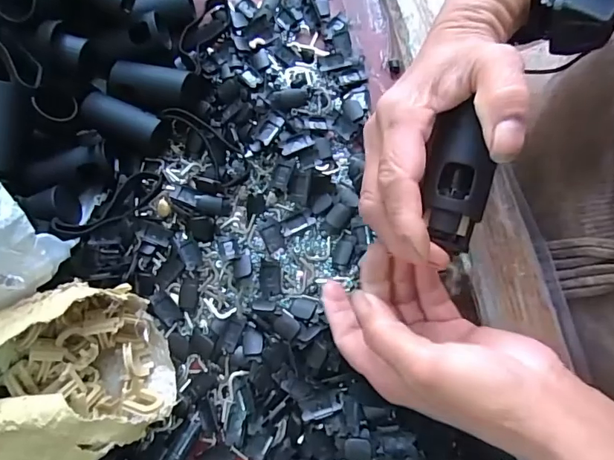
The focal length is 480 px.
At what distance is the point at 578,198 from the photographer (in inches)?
12.31

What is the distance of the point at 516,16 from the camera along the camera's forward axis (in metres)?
0.266

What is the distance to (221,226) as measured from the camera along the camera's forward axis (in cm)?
33.8

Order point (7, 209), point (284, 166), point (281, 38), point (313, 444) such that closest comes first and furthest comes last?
1. point (7, 209)
2. point (313, 444)
3. point (284, 166)
4. point (281, 38)

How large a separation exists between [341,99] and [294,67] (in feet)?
0.150

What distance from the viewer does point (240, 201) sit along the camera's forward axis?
345mm

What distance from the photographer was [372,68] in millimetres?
365

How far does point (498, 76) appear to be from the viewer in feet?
0.660

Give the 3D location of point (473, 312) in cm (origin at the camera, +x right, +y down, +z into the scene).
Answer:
(10.5, 5.2, 31.2)

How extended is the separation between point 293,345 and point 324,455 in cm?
6.8

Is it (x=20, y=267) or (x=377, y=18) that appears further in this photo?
(x=377, y=18)

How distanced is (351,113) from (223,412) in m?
0.226

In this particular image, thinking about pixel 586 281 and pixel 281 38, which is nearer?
pixel 586 281

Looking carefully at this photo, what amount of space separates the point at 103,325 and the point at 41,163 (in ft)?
0.421

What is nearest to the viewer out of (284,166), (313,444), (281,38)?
(313,444)

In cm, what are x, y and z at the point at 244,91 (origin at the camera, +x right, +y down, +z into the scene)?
(-4.7, -10.6, 35.6)

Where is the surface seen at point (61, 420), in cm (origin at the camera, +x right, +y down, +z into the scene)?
(-12.6, 9.7, 24.0)

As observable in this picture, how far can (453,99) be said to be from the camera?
22.1 centimetres

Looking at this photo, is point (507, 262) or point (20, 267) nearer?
point (20, 267)

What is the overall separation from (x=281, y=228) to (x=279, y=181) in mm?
33

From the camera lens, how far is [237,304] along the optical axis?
1.070 ft

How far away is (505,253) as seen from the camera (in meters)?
0.314

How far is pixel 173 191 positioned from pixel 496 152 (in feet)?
0.742
